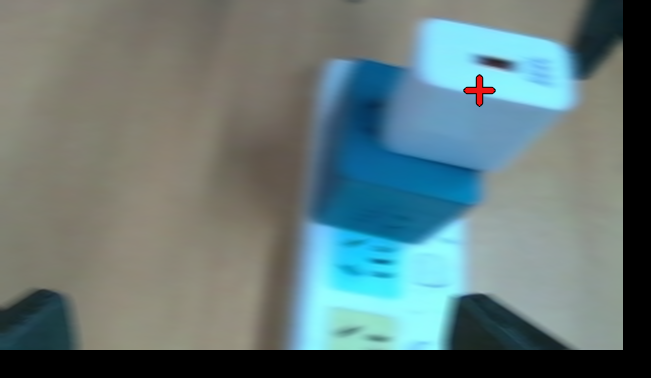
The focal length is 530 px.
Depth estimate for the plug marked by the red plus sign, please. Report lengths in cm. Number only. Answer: 16.9
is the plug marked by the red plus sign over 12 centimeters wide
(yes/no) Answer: No.
